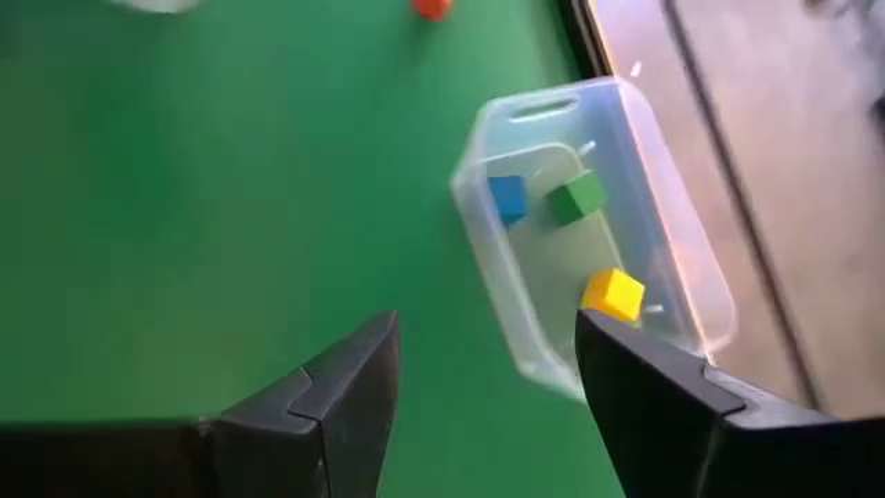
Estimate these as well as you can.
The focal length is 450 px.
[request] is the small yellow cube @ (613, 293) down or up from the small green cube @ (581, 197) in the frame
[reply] down
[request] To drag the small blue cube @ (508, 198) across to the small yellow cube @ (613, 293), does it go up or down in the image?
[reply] down
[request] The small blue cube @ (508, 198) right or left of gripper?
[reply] right
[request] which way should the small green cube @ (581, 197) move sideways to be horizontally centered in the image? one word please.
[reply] left
